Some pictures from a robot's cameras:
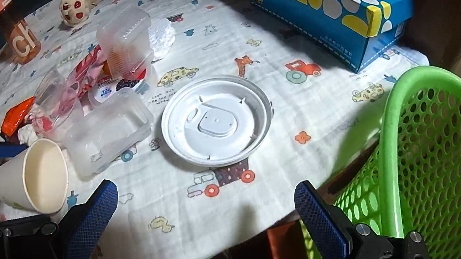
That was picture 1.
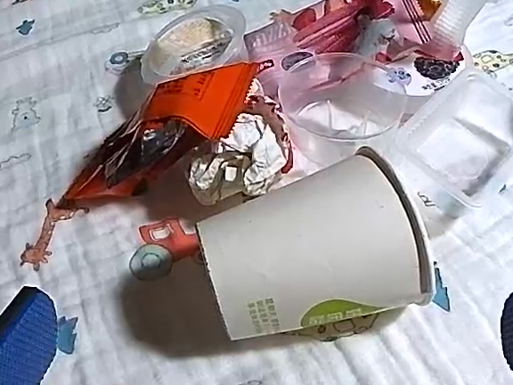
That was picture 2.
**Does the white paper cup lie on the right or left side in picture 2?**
Right.

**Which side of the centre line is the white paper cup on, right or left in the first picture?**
Left.

